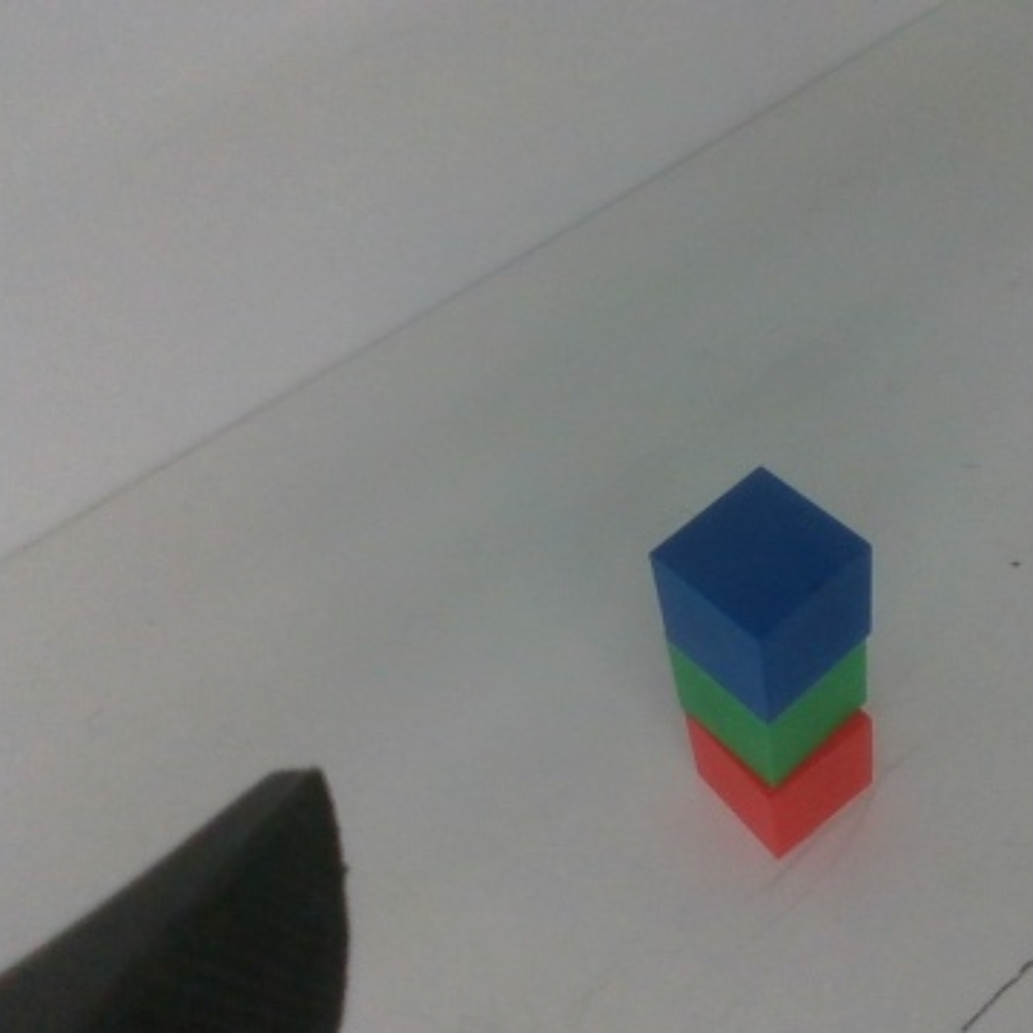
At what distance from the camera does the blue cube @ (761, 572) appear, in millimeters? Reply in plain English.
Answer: The camera is separated from the blue cube @ (761, 572) by 407 millimeters.
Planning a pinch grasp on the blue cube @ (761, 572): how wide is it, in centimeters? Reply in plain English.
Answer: A gripper closing on the blue cube @ (761, 572) needs an opening of about 6.8 centimeters.
